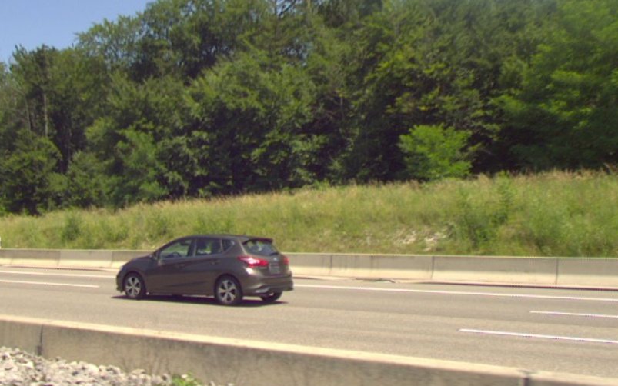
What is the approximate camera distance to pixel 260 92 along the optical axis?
5203 centimetres

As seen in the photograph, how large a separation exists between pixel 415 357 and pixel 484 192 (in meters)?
26.9

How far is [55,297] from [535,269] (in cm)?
1341

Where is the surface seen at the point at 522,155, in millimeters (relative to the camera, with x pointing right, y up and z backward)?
(9917, 1702, -39578)

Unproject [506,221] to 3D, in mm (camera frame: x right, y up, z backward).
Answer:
(6832, -1022, -29155)

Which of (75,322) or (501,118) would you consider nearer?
(75,322)

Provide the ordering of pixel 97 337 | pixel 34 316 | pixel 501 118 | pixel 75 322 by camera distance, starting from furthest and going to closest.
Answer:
pixel 501 118 > pixel 34 316 > pixel 75 322 > pixel 97 337

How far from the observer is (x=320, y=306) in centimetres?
1486

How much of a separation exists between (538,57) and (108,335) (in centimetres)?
3268

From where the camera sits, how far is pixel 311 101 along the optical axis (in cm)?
5191

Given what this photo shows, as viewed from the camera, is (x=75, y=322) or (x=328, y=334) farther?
(x=75, y=322)

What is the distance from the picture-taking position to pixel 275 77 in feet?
176

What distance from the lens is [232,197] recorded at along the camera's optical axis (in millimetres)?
51292

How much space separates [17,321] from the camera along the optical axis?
1291 cm

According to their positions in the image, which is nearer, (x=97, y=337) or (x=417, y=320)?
(x=97, y=337)

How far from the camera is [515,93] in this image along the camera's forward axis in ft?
141

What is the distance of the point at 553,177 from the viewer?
34.9 metres

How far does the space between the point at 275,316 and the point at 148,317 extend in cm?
234

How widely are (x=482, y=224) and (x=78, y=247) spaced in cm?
2001

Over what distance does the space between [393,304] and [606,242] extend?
11.7 metres

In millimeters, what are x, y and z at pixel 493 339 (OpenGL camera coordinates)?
(2531, -2022, -11446)

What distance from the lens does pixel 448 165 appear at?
3940cm

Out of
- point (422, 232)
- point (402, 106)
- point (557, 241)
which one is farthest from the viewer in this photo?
point (402, 106)
